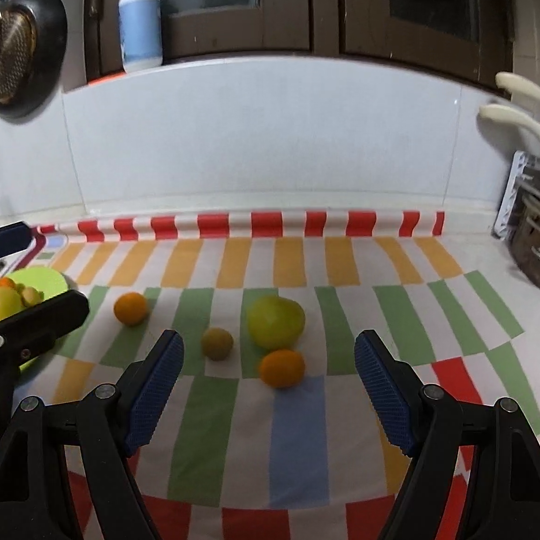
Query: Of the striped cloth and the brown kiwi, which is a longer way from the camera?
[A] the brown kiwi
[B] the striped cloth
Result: [A] the brown kiwi
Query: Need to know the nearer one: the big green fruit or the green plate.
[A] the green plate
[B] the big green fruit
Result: [B] the big green fruit
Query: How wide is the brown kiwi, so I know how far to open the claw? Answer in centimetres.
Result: 2.9 centimetres.
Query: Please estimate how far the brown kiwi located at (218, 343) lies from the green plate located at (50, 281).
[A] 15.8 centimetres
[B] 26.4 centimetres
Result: [B] 26.4 centimetres
